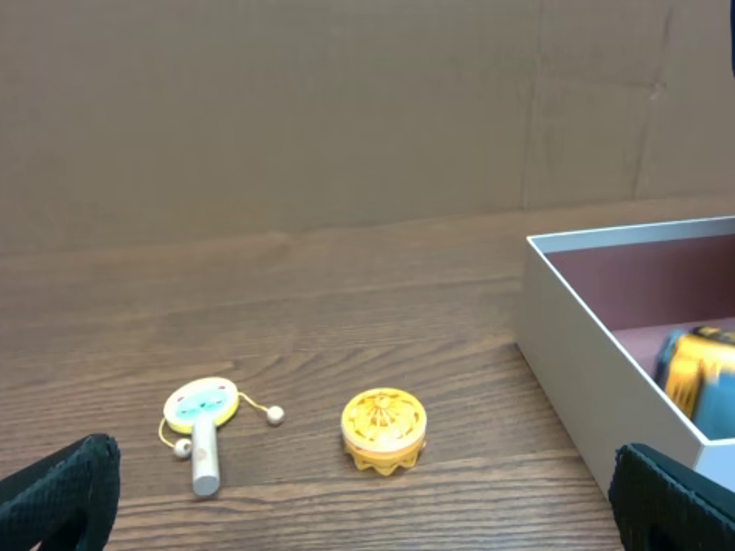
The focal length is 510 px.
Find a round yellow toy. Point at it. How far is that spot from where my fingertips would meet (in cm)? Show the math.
Where the fingertips would meet: pixel (363, 461), depth ≈ 9.5 cm
Round yellow toy: pixel (383, 421), depth ≈ 30.5 cm
Ahead = object depth − fingertip depth = 30.5 − 9.5 = 21.0 cm
Right of the fingertips ≈ 1.0 cm
Down from the fingertips ≈ 5.0 cm
Straight-line distance = √(ahead² + right² + down²) = √(21.0² + 1.0² + 5.0²) = 21.6 cm
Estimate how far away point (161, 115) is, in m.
0.543
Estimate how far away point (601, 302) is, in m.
0.386
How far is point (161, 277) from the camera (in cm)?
53.5
